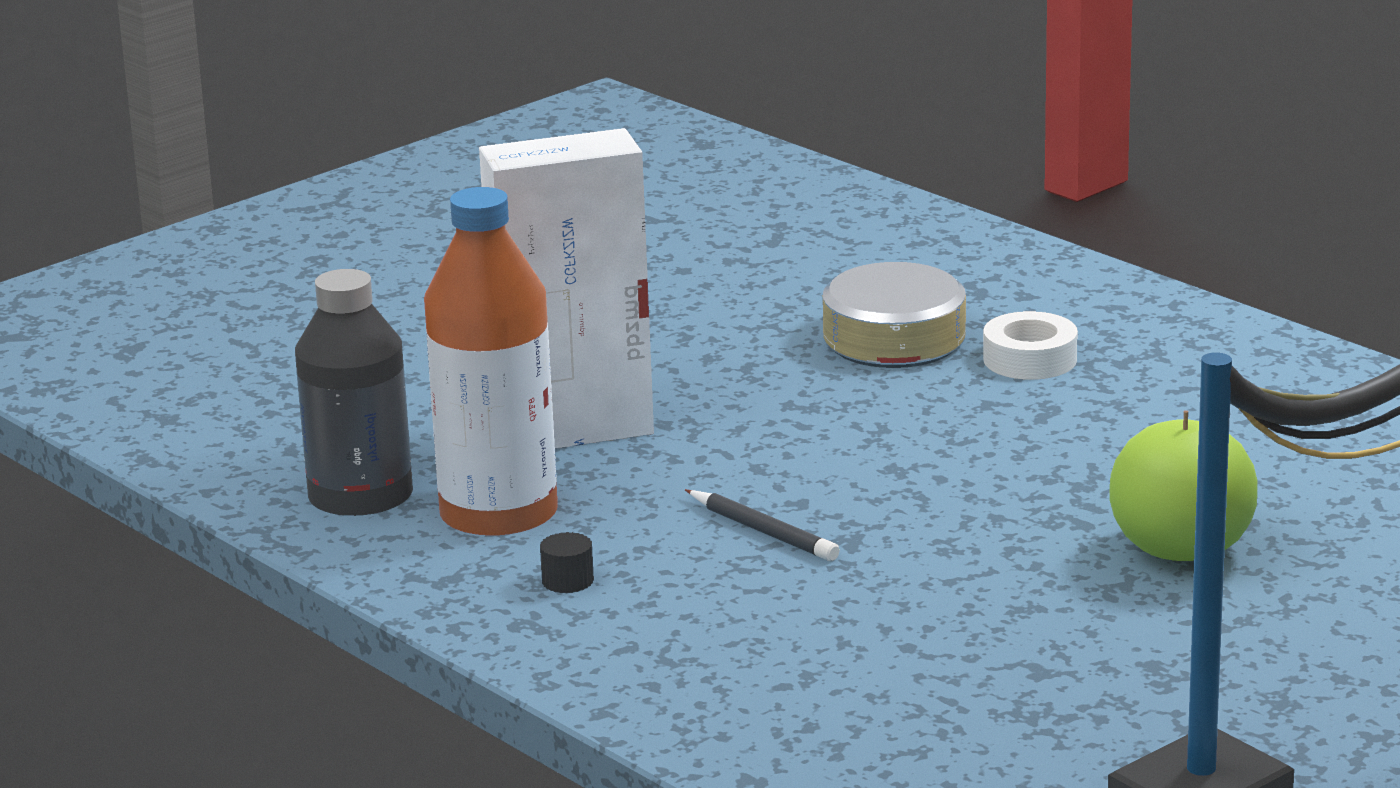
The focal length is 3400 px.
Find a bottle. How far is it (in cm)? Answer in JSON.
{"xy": [352, 401], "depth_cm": 182.6}
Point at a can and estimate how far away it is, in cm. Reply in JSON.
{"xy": [894, 314], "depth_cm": 199.0}
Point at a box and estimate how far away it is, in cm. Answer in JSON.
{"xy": [585, 274], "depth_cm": 188.2}
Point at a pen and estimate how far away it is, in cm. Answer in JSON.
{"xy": [768, 525], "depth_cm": 181.3}
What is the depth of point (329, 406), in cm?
182.8
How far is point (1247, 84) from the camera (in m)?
4.44
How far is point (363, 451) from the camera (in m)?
1.84
